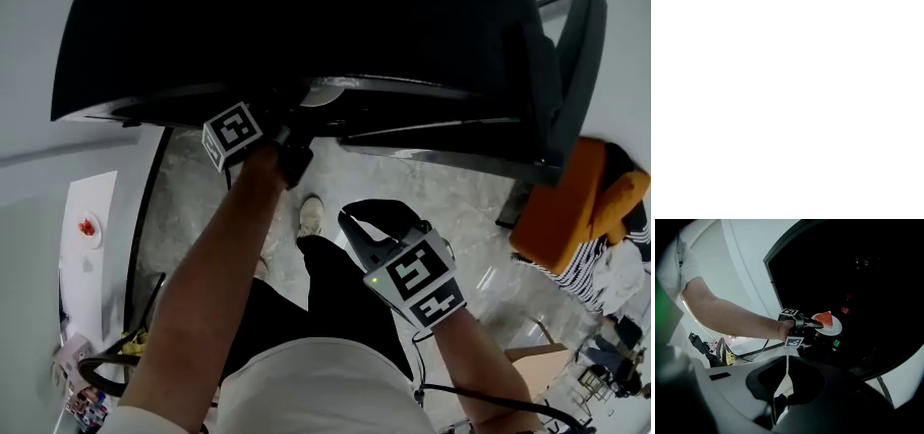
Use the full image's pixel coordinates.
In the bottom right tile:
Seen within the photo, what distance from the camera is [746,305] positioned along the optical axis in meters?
0.59

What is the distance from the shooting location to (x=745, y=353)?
1.01m

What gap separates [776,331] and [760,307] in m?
0.56

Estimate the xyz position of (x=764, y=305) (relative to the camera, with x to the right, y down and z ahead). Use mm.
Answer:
(-273, -219, 633)

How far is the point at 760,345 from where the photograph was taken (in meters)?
0.96

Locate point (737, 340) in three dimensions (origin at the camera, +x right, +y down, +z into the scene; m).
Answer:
(-0.963, 0.279, 0.955)

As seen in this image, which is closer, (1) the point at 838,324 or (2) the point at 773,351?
(1) the point at 838,324

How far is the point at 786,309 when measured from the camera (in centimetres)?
27.4

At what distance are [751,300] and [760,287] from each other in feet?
0.54

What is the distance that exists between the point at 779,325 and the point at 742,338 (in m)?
1.15

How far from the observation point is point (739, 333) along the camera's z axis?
0.527 ft

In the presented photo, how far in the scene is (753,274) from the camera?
1.444ft

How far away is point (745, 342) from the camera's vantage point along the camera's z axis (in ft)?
2.89

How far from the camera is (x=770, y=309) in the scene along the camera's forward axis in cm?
67.6

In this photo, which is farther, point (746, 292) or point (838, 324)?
point (746, 292)

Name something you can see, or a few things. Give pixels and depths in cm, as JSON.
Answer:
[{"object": "white plate", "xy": [834, 329], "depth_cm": 25.4}, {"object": "watermelon wedge", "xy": [825, 318], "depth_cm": 26.2}]

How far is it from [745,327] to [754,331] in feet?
0.09

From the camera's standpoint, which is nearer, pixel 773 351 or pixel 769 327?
pixel 769 327
